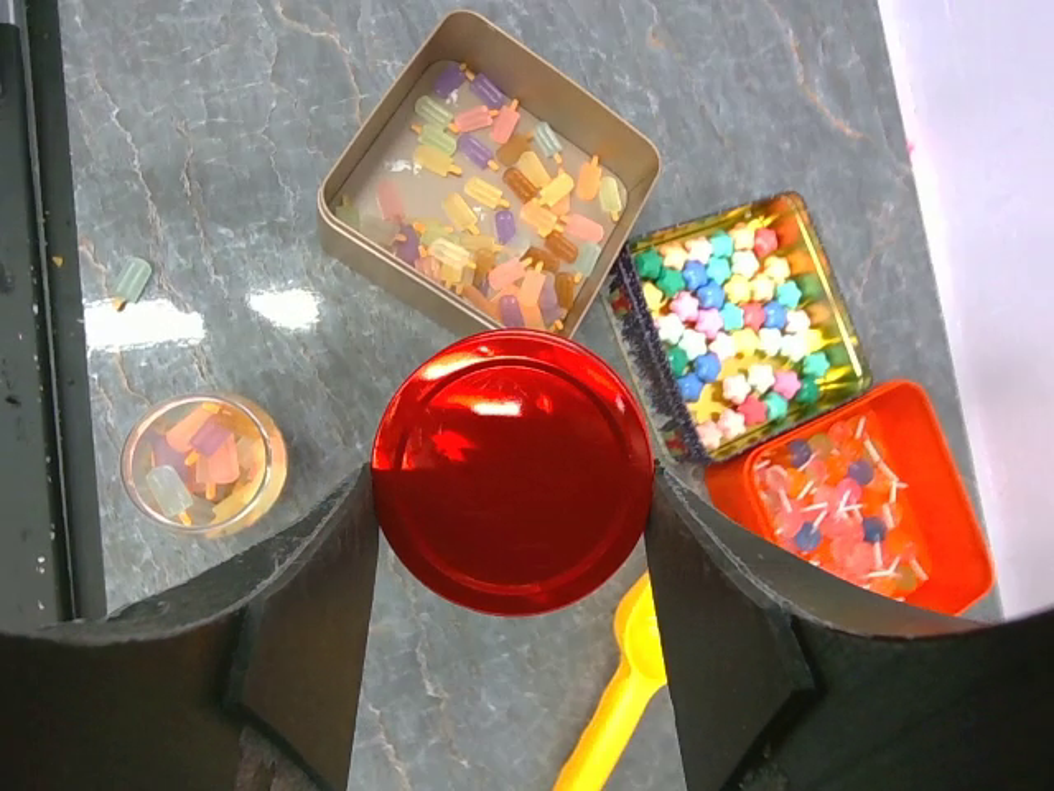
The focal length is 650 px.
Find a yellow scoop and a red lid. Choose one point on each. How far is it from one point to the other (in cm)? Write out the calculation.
Yellow scoop: pixel (638, 679), depth: about 42.2 cm
Red lid: pixel (514, 465), depth: about 14.5 cm
Difference in the image plane: about 18.7 cm
Depth difference = 42.2 - 14.5 = 27.7 cm
Distance = sqrt(difference in the image plane^2 + depth difference^2) = sqrt(18.7^2 + 27.7^2) = 33.4 cm
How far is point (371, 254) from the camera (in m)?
0.40
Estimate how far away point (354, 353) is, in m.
0.43
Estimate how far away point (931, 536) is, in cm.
54.5
